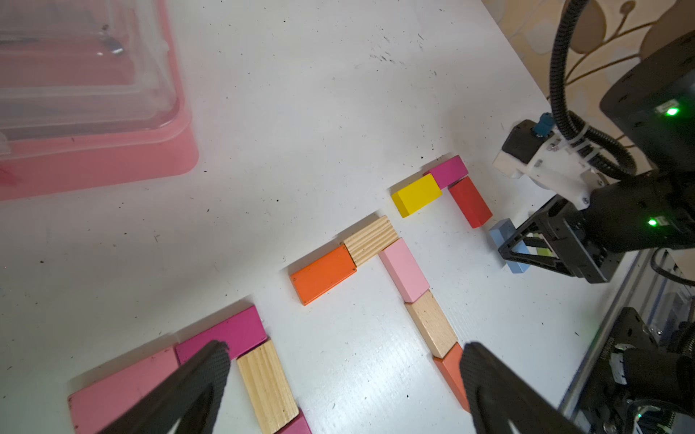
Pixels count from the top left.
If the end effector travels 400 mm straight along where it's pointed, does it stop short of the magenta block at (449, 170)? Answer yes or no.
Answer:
No
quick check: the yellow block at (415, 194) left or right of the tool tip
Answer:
Right
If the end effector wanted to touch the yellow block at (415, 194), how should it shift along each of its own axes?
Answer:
83 mm to the right, 21 mm down and 208 mm forward
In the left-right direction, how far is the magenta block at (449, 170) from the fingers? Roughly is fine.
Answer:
135 mm to the right
